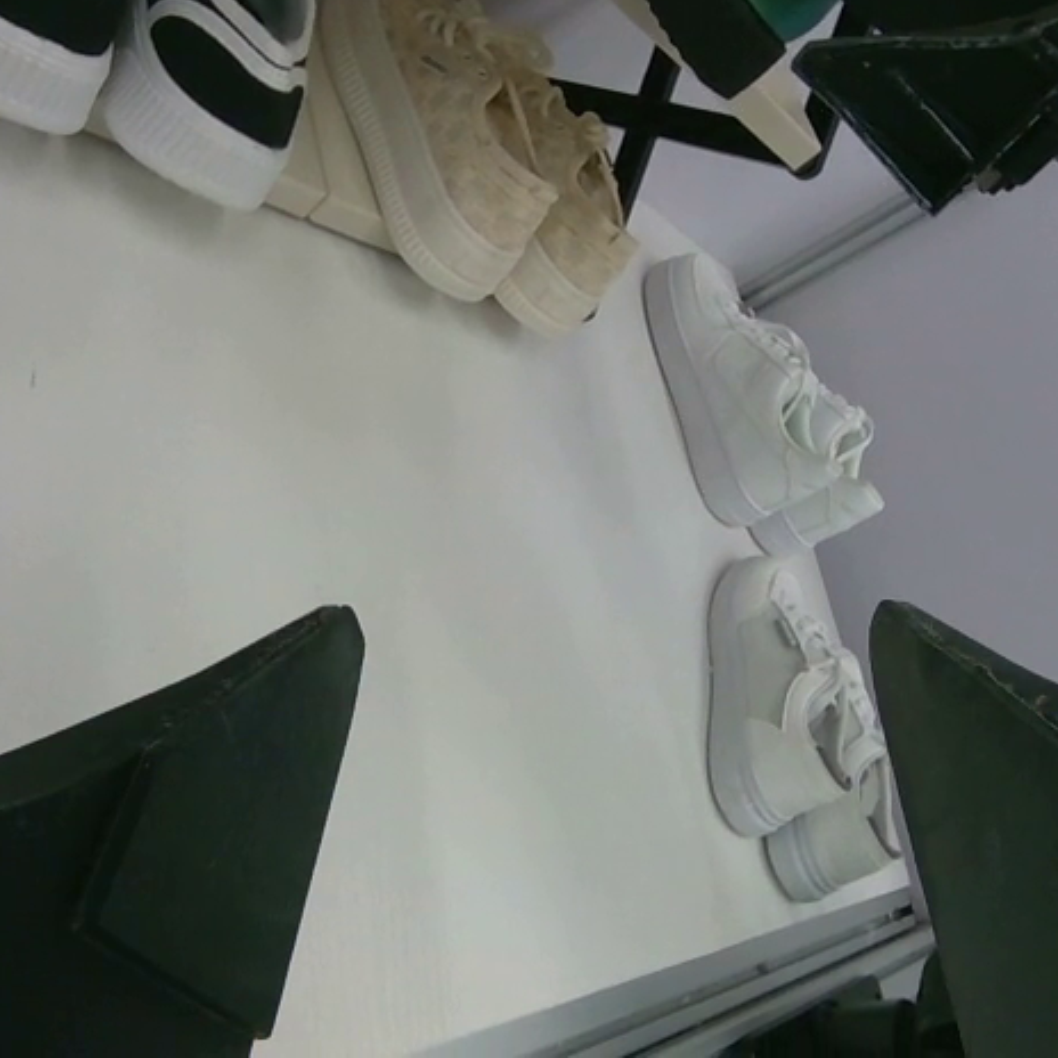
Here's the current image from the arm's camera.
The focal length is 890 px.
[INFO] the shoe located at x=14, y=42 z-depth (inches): 12.4
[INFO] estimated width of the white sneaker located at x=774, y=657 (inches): 3.7
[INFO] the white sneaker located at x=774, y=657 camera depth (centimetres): 65.4
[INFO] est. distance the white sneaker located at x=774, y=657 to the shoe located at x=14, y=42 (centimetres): 55.0
